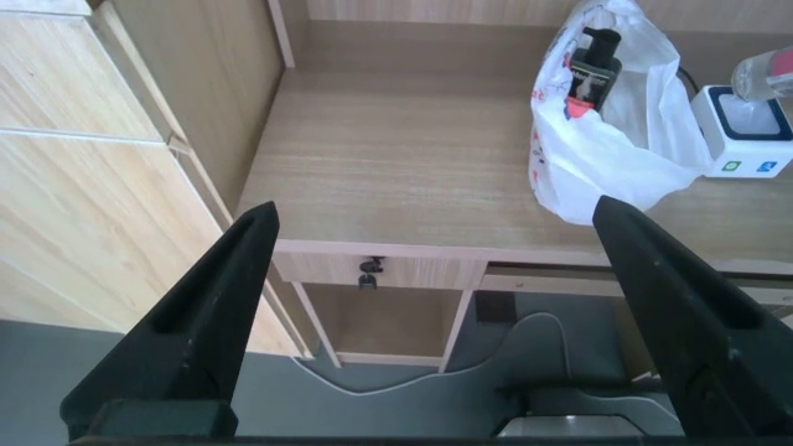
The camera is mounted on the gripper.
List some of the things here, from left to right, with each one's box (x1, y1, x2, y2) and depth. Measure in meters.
1. wooden cabinet: [0, 0, 318, 357], 0.417 m
2. white plastic bag: [529, 0, 712, 224], 0.532 m
3. black pump bottle: [569, 27, 622, 112], 0.524 m
4. white electronic device: [691, 85, 793, 178], 0.512 m
5. clear plastic bottle: [732, 46, 793, 102], 0.501 m

